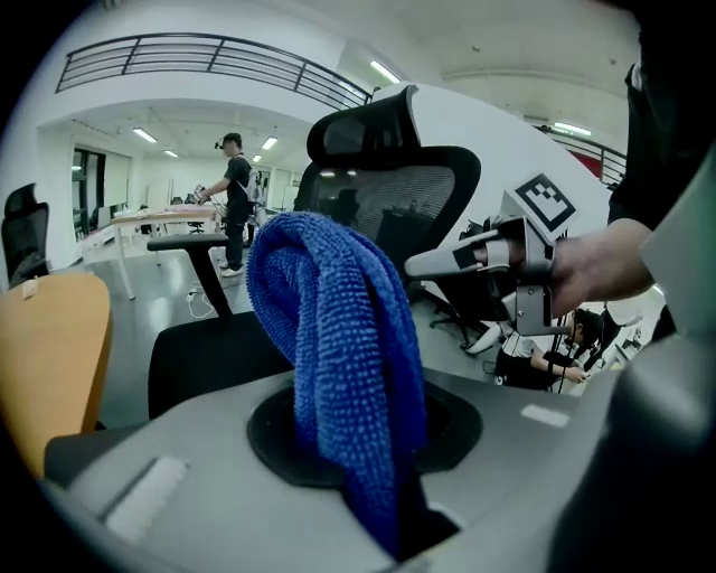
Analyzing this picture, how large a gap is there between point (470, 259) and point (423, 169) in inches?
7.99

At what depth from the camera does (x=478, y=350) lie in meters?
1.26

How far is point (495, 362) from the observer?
52.27 inches

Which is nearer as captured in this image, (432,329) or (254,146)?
(432,329)

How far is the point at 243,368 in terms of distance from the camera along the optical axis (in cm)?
36.6

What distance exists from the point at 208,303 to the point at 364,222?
1.61 meters

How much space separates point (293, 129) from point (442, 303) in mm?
4184

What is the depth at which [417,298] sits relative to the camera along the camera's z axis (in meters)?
2.19

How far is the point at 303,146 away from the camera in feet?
11.35

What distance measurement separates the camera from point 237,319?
0.51 m

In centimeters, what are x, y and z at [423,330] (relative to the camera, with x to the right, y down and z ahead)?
(64.1, 50.8, 163.6)

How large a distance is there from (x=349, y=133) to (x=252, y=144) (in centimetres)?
518.5

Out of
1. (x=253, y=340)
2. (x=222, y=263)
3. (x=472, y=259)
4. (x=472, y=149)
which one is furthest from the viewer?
(x=222, y=263)

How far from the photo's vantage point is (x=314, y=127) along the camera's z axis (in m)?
0.35

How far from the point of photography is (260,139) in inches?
115.44

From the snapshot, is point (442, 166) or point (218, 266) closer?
point (442, 166)

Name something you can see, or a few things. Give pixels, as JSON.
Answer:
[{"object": "blue cloth", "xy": [335, 337]}]

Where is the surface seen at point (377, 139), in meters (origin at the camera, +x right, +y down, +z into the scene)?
(0.034, -0.294, 0.287)
